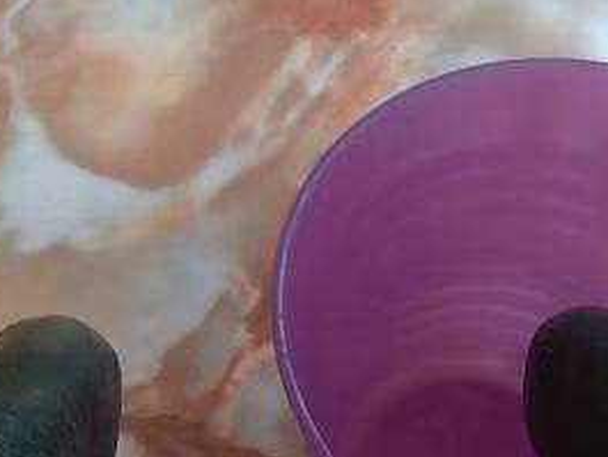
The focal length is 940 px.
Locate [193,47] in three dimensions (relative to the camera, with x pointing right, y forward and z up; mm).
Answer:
(-28, 243, 46)

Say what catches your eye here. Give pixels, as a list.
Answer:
- purple cup [443,301]

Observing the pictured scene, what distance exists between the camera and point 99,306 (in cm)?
20.2

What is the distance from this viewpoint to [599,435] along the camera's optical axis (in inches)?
3.43

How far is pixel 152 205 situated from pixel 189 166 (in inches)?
0.54

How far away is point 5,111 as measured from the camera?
232mm

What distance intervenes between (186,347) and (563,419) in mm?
112

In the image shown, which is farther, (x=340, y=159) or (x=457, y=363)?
(x=457, y=363)

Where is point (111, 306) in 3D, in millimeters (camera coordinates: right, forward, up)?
(-42, 202, -17)

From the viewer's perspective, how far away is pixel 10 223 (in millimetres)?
213

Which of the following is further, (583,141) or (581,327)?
(583,141)

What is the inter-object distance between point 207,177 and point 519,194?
0.308 ft

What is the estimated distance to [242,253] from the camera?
209 mm

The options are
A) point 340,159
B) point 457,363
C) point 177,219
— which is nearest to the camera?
point 340,159

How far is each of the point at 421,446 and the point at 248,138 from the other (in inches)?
3.41

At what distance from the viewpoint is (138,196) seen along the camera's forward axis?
0.218 m

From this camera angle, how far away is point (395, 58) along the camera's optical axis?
240 mm

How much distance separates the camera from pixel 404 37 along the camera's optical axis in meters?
0.243
